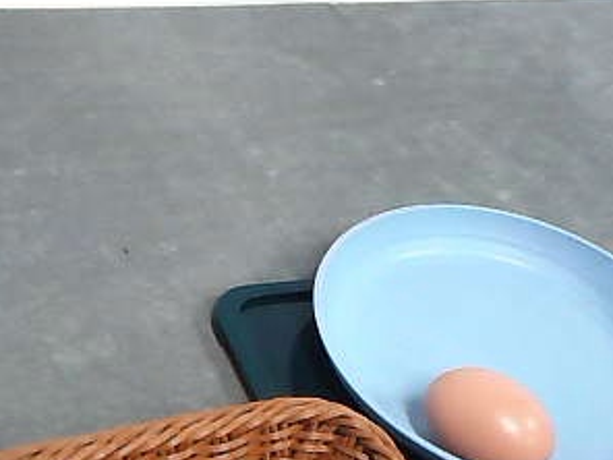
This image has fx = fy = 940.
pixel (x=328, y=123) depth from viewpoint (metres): 0.684
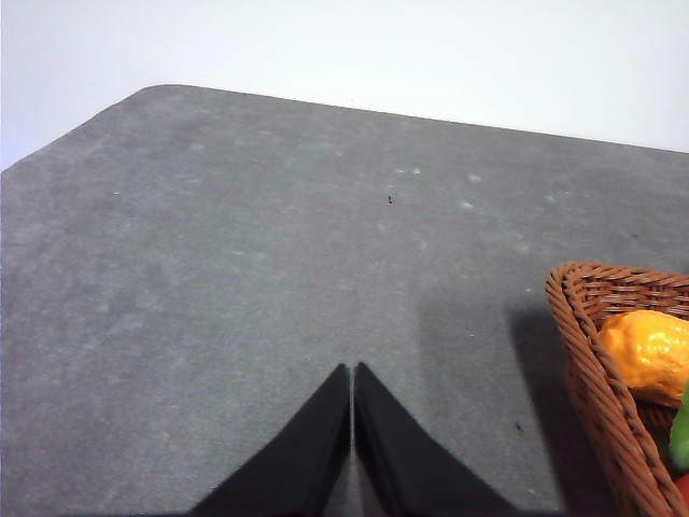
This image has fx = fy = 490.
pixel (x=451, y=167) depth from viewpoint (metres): 0.572
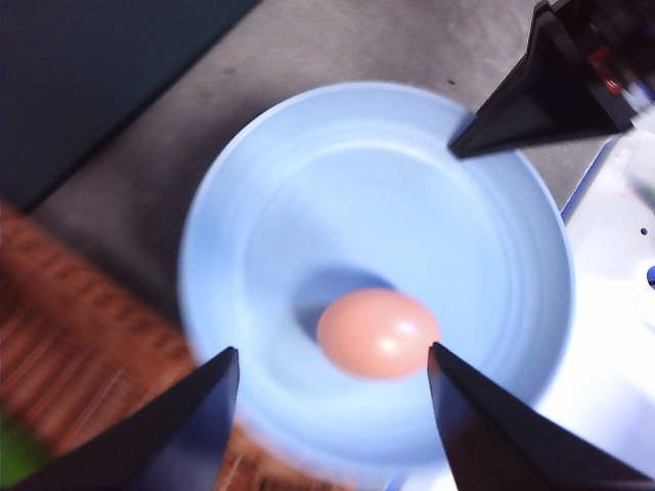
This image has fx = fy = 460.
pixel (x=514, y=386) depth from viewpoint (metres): 0.240
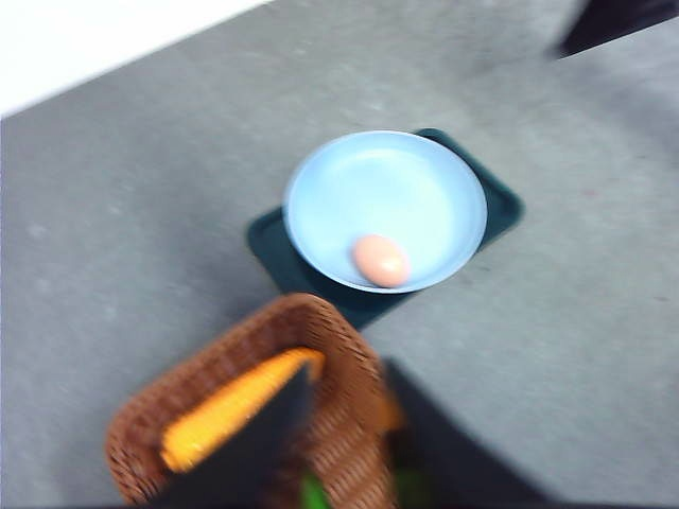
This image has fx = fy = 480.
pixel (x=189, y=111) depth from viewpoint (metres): 0.621
